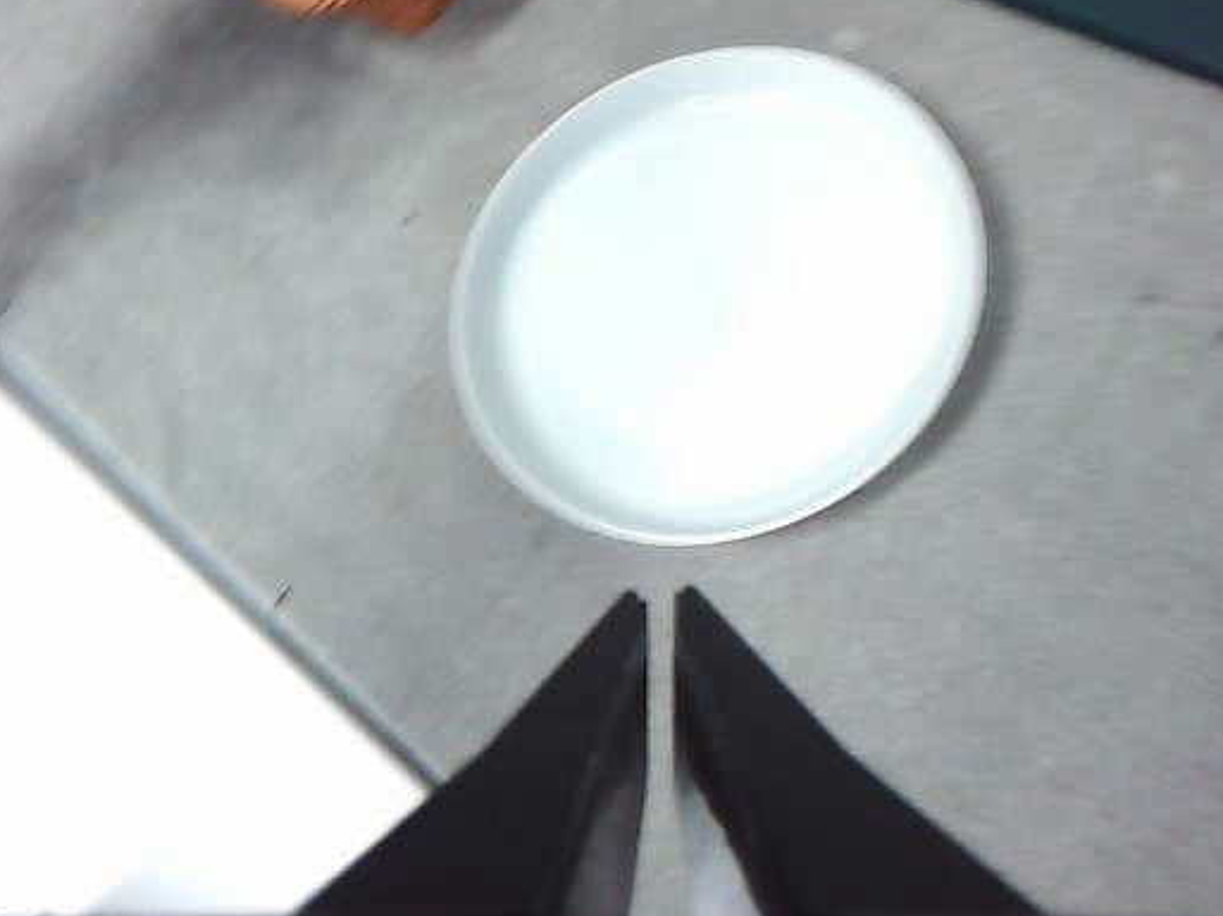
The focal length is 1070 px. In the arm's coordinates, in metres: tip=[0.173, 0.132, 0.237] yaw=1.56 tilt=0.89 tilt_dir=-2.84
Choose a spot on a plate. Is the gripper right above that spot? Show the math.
Plate: pixel (723, 275)
Spot straight below the gripper: (919, 790)
Gap right in the image ~ -0.049 m
Gap up in the image ~ 0.170 m
Image right, in the arm's axes = (cos(yaw), sin(yaw)) = (cos(1.56), sin(1.56)) = (0.011, 1.000)
Image up, in the arm's axes = (-sin(yaw), cos(yaw)) = (-1.000, 0.011)
Move = gap right * image right + gap up * image up = -0.049 * (0.011, 1.000) + 0.170 * (-1.000, 0.011) = (-0.171, -0.047) m
New position = tip + move = (0.173, 0.132) + (-0.171, -0.047) = (0.002, 0.085) m
Distance to move = sqrt((-0.171)**2 + (-0.047)**2) = 0.177 m
Lined up (within 0.02 m)? 0.177 >= 0.02, so no
